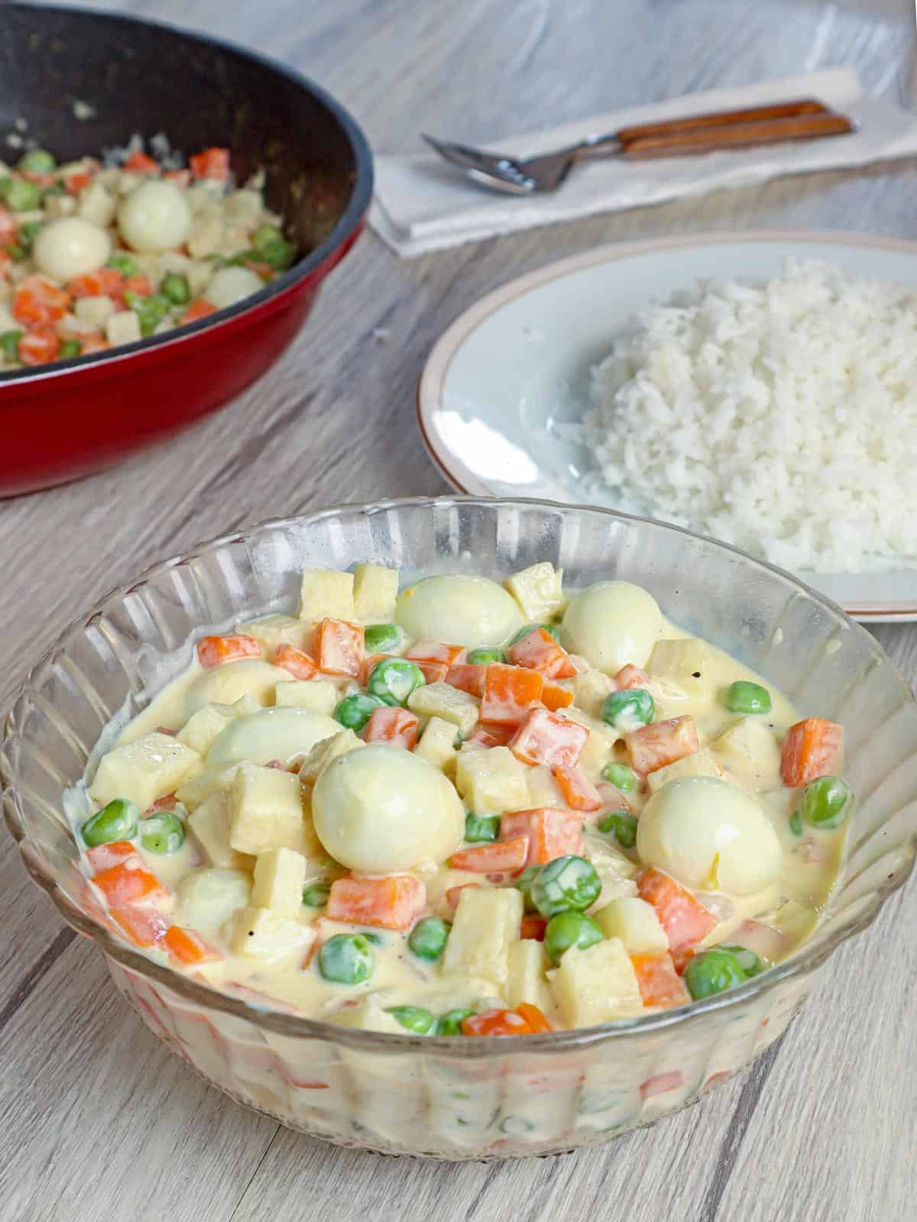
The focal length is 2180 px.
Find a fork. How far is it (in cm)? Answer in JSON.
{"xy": [651, 142], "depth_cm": 98.9}
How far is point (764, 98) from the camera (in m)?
1.020
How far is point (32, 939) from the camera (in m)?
0.640
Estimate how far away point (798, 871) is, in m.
0.596
